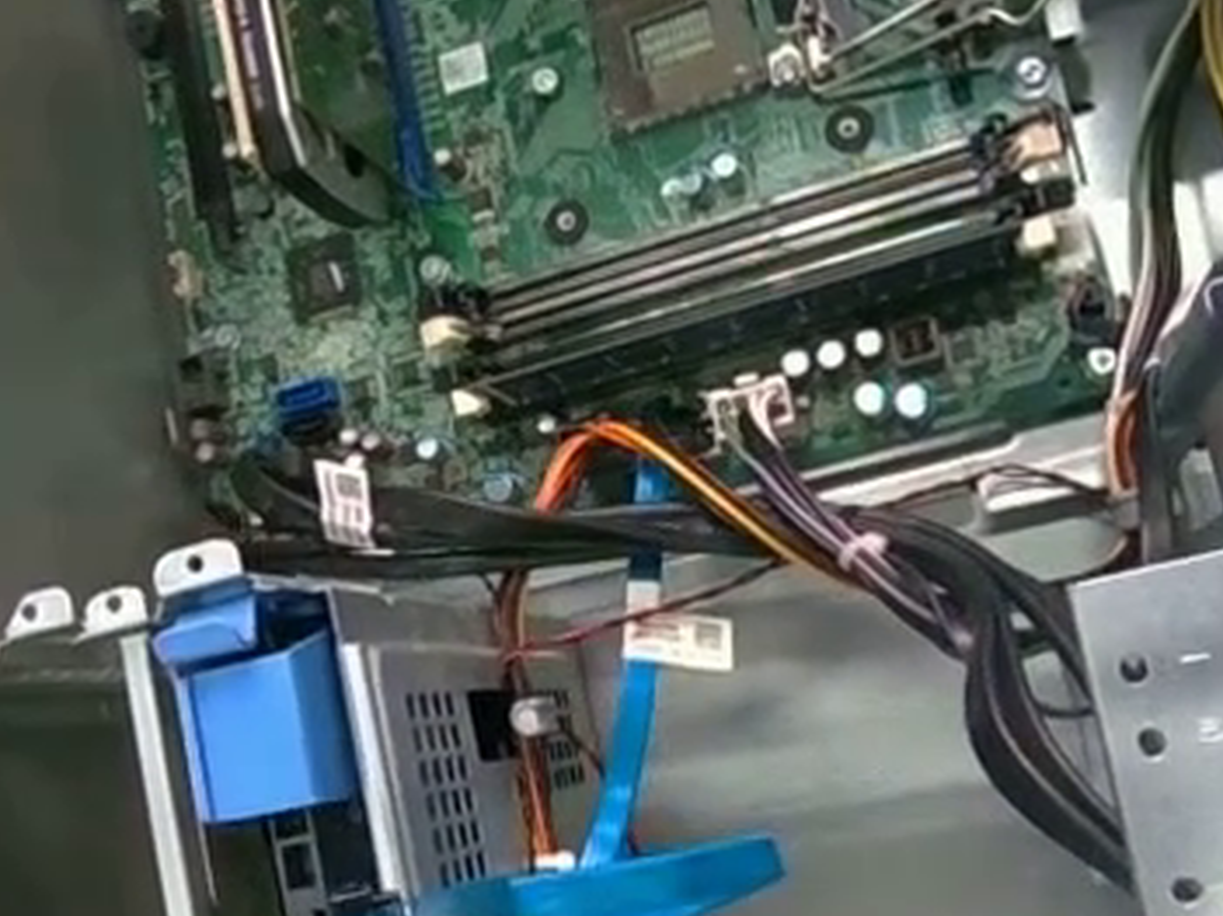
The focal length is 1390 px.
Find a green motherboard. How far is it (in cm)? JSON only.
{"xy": [559, 165], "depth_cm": 37.0}
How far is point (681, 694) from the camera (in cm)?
37.6
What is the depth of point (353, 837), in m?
0.244
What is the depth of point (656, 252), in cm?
35.4
